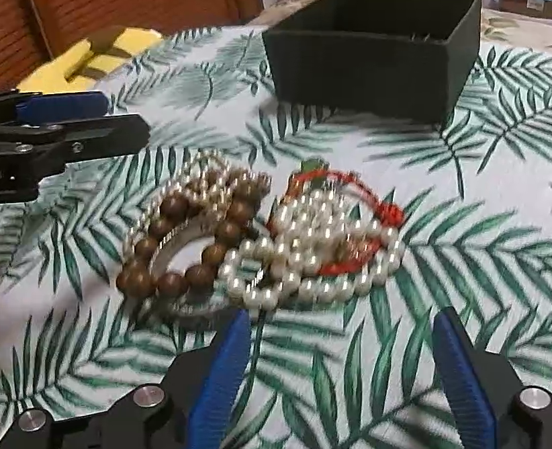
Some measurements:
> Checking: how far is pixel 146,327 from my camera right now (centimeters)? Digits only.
18.1
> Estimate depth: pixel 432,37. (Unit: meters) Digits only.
0.306
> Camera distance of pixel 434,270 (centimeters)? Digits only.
16.7
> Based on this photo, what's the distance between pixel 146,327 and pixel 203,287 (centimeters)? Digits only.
3.5
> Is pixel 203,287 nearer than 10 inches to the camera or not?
yes
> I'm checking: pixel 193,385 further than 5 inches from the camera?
no
